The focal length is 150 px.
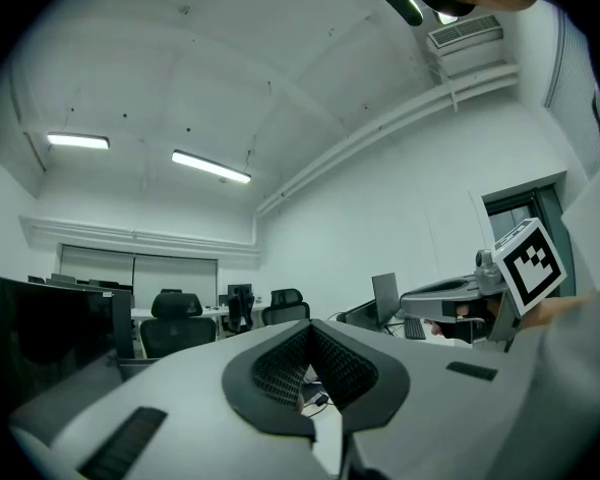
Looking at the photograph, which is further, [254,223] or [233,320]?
[254,223]

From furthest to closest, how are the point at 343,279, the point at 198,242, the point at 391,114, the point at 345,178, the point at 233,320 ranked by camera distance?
the point at 198,242, the point at 233,320, the point at 345,178, the point at 343,279, the point at 391,114

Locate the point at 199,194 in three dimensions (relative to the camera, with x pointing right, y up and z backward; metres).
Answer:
(-2.233, 1.009, -3.039)

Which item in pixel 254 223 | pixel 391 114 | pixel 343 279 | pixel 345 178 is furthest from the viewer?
pixel 254 223

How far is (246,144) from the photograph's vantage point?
235.3 centimetres

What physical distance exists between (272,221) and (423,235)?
315.3cm

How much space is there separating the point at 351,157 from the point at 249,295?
3.024 metres

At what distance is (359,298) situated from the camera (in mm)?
1846

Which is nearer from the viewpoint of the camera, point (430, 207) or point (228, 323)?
point (430, 207)

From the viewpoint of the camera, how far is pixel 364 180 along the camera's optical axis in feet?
6.618

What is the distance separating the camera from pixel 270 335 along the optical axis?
3.36 inches

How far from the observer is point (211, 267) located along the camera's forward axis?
333.5cm

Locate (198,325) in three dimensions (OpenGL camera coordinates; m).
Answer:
(-0.741, -0.619, -0.919)

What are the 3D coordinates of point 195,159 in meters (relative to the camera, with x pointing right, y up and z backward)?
(-1.457, 1.125, -1.781)

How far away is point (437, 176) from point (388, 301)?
149.4 centimetres

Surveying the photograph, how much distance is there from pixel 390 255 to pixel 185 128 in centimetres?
345.9

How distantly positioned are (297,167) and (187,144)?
6.860 ft

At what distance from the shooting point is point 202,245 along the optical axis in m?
2.958

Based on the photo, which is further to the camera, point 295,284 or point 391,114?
point 295,284

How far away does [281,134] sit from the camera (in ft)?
7.394

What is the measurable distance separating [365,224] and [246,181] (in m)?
1.975

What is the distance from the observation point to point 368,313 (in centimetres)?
100.5

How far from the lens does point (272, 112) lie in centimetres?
186.4
